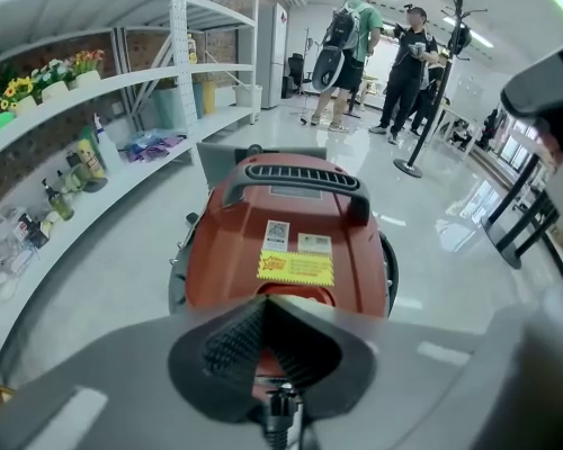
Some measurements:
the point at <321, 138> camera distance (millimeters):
1458
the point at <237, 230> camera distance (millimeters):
147
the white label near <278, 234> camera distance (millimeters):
147
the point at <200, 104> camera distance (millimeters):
1022
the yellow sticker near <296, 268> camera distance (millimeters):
131
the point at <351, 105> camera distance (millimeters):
2463
